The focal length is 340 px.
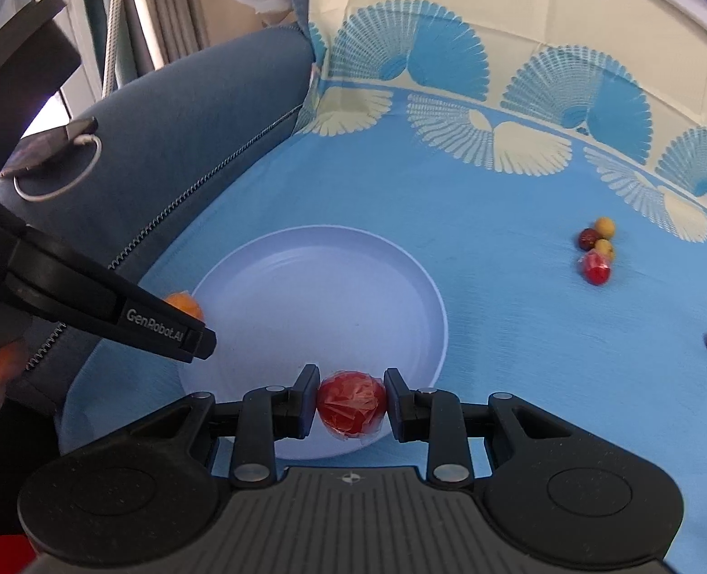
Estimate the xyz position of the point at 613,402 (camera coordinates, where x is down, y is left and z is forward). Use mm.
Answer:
(91, -209, 200)

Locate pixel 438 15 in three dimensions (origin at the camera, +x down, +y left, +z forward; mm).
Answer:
(-432, -133, 395)

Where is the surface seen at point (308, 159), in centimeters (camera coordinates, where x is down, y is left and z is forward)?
(-17.1, 6.0, 43.0)

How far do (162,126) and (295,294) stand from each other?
0.232 m

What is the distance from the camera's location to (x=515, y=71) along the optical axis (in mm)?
410

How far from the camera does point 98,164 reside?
22.5cm

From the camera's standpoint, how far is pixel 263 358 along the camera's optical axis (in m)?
0.245

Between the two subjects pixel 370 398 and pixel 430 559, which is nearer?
pixel 430 559

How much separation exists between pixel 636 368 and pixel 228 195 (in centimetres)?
45.9

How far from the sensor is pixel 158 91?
29.3cm

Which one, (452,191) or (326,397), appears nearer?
(326,397)

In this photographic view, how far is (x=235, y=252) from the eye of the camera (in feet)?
0.937

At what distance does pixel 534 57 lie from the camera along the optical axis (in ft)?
1.253

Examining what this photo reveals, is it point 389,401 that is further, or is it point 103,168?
point 103,168

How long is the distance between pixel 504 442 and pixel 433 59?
56.3 centimetres

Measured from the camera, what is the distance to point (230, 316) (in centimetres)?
26.4

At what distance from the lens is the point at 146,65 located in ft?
1.897

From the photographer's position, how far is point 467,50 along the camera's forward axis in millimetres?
418

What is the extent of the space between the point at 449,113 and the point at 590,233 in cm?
30.5

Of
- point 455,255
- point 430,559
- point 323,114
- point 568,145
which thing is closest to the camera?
point 430,559

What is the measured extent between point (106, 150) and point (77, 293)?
0.847 feet

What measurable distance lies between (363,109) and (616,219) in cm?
42.5

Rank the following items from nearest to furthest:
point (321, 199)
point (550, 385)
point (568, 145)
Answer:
point (550, 385) → point (321, 199) → point (568, 145)
